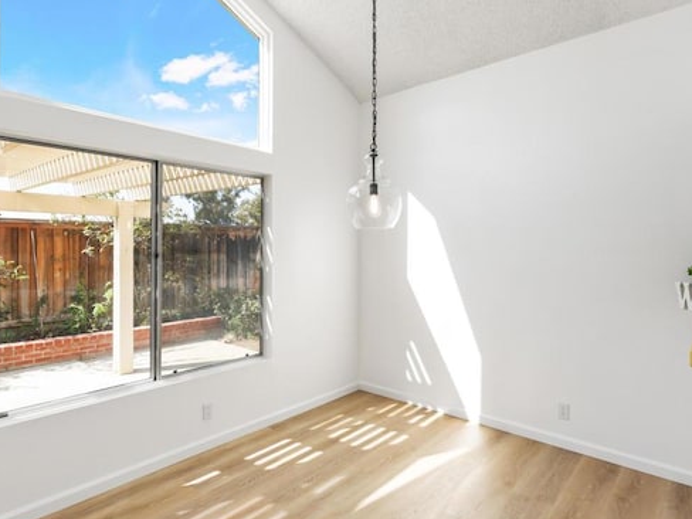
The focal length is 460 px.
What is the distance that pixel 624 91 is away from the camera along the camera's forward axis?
10.1 feet

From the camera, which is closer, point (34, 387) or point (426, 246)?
point (34, 387)

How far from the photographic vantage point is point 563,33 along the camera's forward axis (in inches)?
129

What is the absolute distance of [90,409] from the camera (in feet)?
8.91

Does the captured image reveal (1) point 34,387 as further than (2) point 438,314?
No

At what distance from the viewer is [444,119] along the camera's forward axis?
13.1ft

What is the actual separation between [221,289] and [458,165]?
223 cm

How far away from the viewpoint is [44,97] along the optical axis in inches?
101

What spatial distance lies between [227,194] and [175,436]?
179 cm

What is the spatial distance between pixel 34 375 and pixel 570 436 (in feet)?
11.7

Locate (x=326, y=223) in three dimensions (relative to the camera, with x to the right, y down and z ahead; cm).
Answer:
(-18, -35, 432)

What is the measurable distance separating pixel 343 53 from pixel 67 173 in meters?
2.50

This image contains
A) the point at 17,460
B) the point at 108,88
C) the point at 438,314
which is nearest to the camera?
the point at 17,460

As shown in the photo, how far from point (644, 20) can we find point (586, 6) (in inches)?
15.0

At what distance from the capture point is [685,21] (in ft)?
9.42

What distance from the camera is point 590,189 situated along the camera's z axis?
10.6 feet

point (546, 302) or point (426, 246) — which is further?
point (426, 246)

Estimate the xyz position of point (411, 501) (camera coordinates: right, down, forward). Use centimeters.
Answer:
(39, 142, 276)

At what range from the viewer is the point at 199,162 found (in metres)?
3.30

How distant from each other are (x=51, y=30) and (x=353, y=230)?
2936 mm

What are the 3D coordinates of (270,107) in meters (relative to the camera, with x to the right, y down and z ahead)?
(-0.64, -1.27, 3.77)

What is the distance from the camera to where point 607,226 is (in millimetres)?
3184

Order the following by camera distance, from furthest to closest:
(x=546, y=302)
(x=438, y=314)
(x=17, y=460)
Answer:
1. (x=438, y=314)
2. (x=546, y=302)
3. (x=17, y=460)
